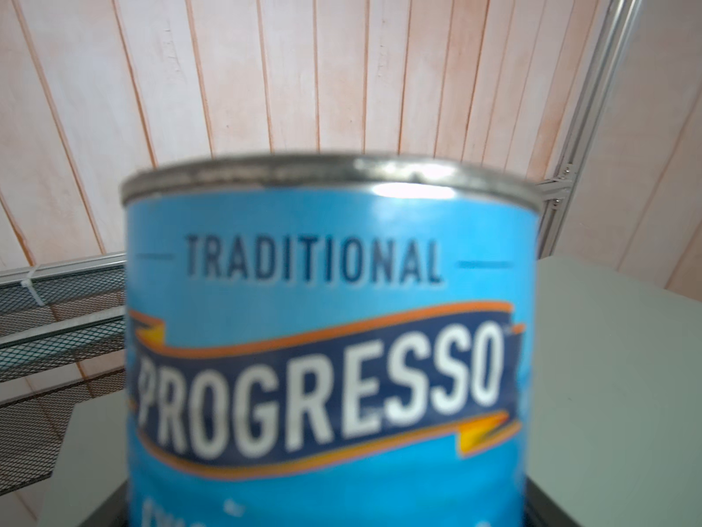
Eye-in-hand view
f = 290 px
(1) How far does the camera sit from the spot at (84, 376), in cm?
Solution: 33.9
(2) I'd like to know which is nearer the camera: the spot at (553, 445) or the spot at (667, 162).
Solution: spot at (553, 445)
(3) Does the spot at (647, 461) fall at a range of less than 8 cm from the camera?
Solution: no
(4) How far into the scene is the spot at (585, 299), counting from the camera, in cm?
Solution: 31.9
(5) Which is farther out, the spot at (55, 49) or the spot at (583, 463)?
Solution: spot at (55, 49)
